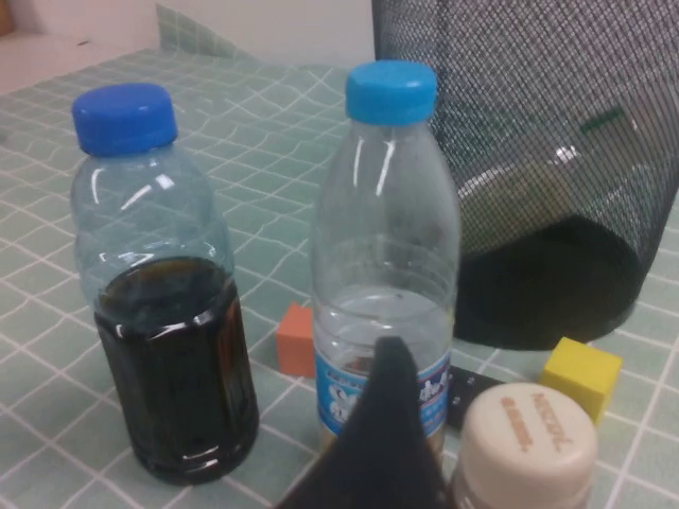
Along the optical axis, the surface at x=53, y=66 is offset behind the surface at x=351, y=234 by 90.0 centimeters.
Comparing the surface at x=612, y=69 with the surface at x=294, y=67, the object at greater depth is the surface at x=294, y=67.
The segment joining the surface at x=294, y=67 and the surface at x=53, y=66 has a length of 45.5 centimeters.
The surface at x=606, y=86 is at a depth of 37.4 centimeters.
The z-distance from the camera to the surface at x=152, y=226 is 29.7 centimeters.
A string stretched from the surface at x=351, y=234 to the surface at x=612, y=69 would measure 21.1 centimeters.
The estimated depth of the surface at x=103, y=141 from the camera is 27.7 centimeters.
